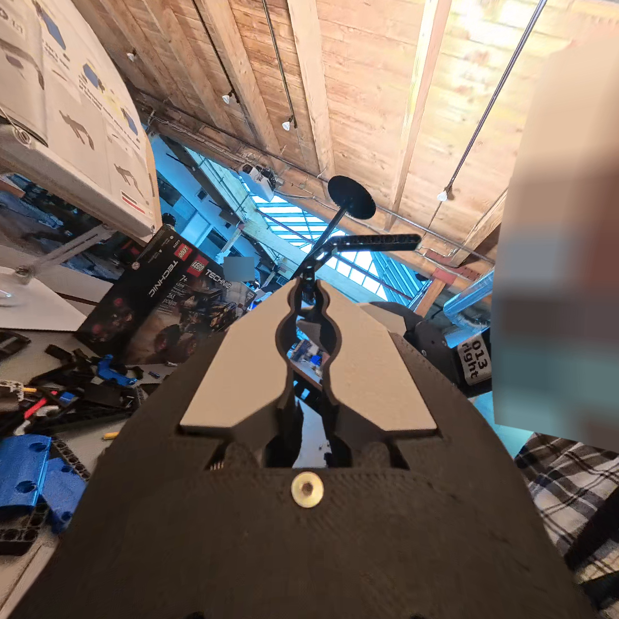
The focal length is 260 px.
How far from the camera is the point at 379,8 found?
7.079ft

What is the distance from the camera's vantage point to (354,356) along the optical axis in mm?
84

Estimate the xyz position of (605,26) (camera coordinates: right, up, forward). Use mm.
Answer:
(1794, 1716, 1573)

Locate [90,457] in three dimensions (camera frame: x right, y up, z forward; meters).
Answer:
(-0.175, -0.118, 0.207)

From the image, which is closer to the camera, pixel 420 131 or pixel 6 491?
pixel 6 491

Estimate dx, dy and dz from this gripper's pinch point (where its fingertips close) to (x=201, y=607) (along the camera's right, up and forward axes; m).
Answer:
(-0.015, -0.058, -0.115)

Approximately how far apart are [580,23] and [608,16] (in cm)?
12.3

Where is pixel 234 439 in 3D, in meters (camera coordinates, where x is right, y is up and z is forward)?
(-0.018, -0.031, 0.063)

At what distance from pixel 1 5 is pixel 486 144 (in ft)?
11.221

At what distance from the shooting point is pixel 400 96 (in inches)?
105.90

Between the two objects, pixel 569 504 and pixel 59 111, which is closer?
pixel 569 504

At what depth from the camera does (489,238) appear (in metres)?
3.543

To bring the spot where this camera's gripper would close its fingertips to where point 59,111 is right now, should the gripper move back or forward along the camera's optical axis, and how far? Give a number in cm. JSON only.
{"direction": "forward", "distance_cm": 12.5}

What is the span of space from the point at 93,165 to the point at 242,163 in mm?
5426

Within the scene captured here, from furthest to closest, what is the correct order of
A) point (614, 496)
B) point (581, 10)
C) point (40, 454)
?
point (581, 10) → point (614, 496) → point (40, 454)

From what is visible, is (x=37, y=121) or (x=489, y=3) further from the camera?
(x=489, y=3)

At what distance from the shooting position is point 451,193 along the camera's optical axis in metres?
3.401

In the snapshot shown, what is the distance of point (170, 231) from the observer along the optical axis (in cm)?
36.6

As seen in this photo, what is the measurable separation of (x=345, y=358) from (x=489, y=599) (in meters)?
0.055

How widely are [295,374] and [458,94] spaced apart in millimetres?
2874

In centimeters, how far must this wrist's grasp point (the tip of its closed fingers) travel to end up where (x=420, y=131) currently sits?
360.4

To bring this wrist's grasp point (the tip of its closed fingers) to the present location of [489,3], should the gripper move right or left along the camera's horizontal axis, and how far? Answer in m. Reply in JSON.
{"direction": "right", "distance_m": 1.234}

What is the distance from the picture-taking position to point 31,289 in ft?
1.240

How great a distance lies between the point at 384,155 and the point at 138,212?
388.0 cm

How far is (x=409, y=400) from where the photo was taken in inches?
2.77

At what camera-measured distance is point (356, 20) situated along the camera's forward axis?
7.666ft

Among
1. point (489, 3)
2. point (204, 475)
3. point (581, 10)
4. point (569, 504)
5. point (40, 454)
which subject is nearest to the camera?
point (204, 475)
